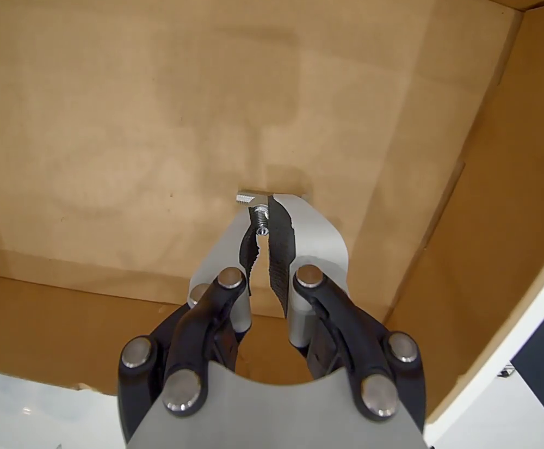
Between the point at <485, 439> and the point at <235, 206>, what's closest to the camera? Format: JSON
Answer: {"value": "point at <235, 206>"}
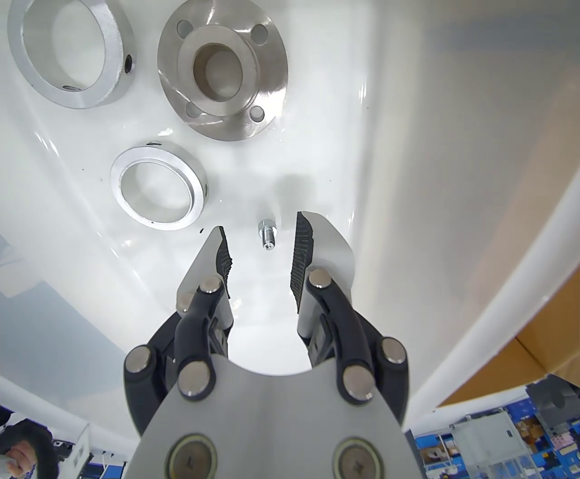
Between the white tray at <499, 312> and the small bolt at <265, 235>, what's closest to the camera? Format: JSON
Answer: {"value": "white tray"}
